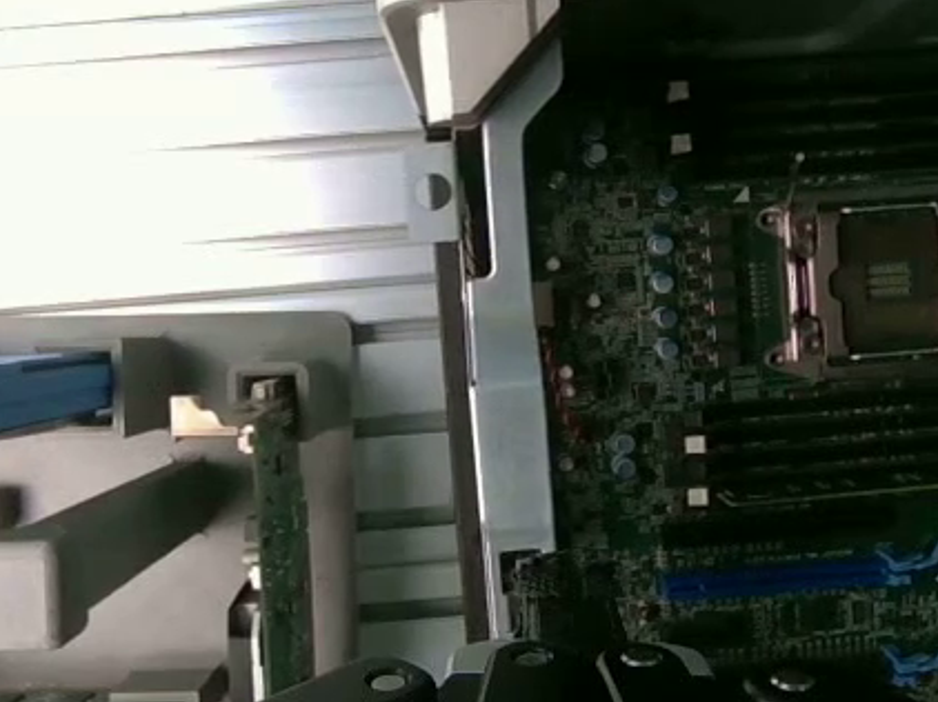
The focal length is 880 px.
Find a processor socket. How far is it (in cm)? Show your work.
Pixel: (887, 263)
Edges: (879, 190), (891, 372)
Span in pixels = √((891 − 879)² + (372 − 190)²) = 182 px
Actual span ≈ 7.3 cm
Distance from the camera = focal length × actual span ÷ span in pixels = 880 × 7.3 ÷ 182 = 35.3 cm
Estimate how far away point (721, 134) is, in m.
0.343
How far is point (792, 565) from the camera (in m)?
0.353
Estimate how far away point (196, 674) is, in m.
0.360
